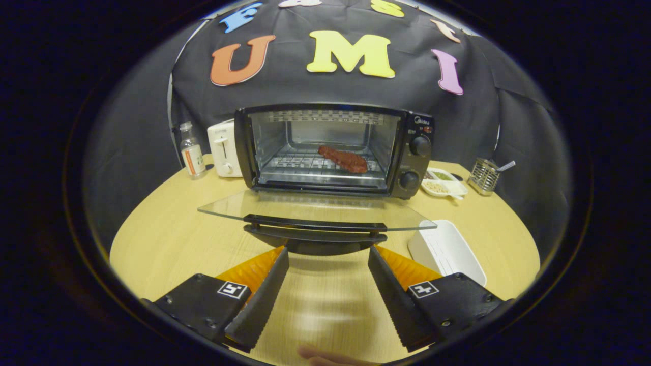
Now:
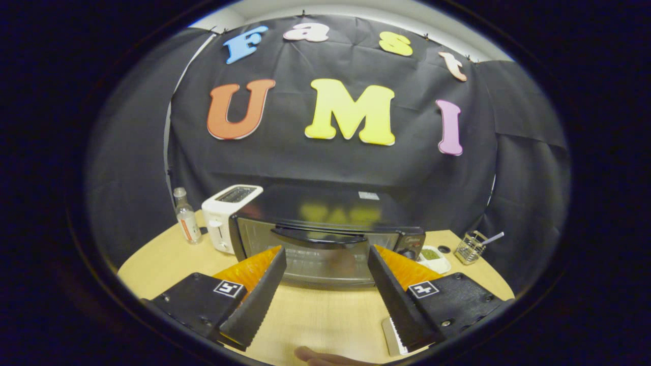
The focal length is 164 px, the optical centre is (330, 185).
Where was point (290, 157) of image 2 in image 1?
[294, 90]
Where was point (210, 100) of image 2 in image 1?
[212, 60]
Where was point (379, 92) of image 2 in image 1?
[375, 39]
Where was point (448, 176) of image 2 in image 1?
[453, 113]
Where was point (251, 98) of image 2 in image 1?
[253, 50]
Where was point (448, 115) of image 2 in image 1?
[445, 62]
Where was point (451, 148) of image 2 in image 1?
[451, 87]
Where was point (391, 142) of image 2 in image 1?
[392, 75]
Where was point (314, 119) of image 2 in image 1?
[315, 58]
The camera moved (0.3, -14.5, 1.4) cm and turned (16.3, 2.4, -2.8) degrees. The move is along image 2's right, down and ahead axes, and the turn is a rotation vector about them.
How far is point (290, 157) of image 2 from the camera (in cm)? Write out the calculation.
Same point in image 1: (294, 90)
Lens distortion: too large to triangulate
Depth by eye ≈ 59.1 cm
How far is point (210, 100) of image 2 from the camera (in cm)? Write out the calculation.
Same point in image 1: (212, 60)
Lens distortion: too large to triangulate
Depth by eye ≈ 47.9 cm
